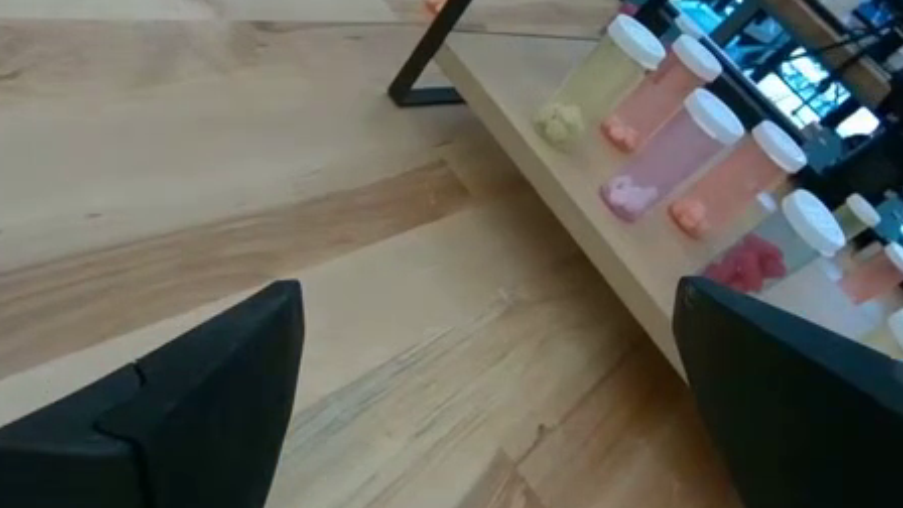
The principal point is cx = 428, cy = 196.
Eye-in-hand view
Give the 3D coordinates of the pink bottle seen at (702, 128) relative to the camera origin, in cm, with the axis convention x right, y up, z backward. (11.1, 2.7, -26.4)
